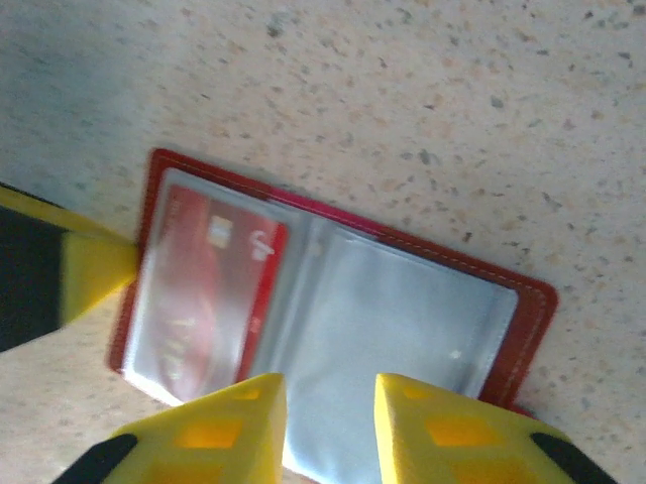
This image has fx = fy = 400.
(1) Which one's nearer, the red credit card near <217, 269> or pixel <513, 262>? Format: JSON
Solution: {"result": "pixel <513, 262>"}
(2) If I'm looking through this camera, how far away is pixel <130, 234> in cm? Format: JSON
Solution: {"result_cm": 17.5}
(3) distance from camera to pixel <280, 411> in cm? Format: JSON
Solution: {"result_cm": 8.3}
